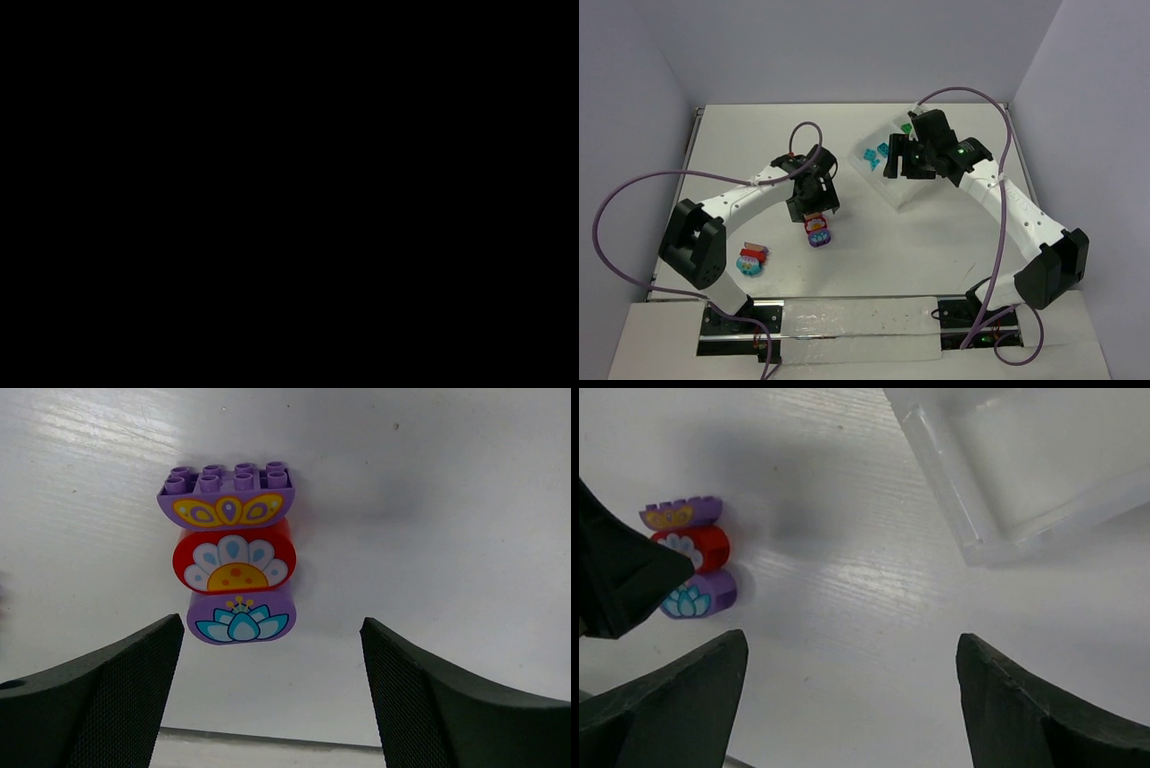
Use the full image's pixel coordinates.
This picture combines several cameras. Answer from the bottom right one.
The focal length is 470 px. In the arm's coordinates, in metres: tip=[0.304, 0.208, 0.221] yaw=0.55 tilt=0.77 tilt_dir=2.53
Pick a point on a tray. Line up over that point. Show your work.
Tray: pixel (952, 509)
Going straight down, the gripper lands at: (965, 563)
Error right in the picture ≈ -0.003 m
Error up in the picture ≈ 0.038 m
Picture right, in the arm's axes = (cos(yaw), sin(yaw)) = (cos(0.55), sin(0.55)) = (0.853, 0.523)
Picture up, in the arm's axes = (-sin(yaw), cos(yaw)) = (-0.523, 0.853)
Move = error right × picture right + error up × picture up = -0.003 × (0.853, 0.523) + 0.038 × (-0.523, 0.853) = (-0.022, 0.031) m
Goal = tip + move = (0.304, 0.208) + (-0.022, 0.031) = (0.282, 0.239) m
Length of the move = √((-0.022)² + 0.031²) = 0.038 m
Lined up already (within 0.02 m)? 0.038 ≥ 0.02, so no
